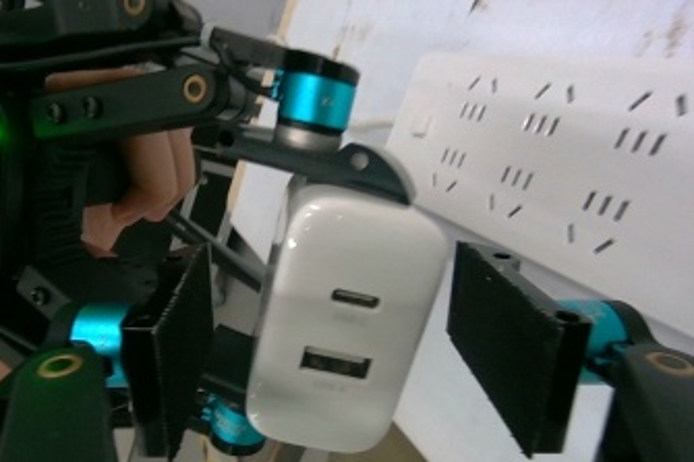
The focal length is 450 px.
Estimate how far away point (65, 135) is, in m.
0.089
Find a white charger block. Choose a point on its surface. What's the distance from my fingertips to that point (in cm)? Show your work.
Where the fingertips would meet: at (320, 274), depth ≈ 11.2 cm
White charger block: at (361, 249), depth ≈ 6.2 cm
Ahead = object depth − fingertip depth = 6.2 − 11.2 = -5.0 cm
Right of the fingertips ≈ 0.2 cm
Down from the fingertips ≈ -0.6 cm
Distance = √(ahead² + right² + down²) = √((-5.0)² + 0.2² + (-0.6)²) = 5.0 cm
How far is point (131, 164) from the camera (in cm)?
14.2
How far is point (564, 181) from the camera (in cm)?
18.5
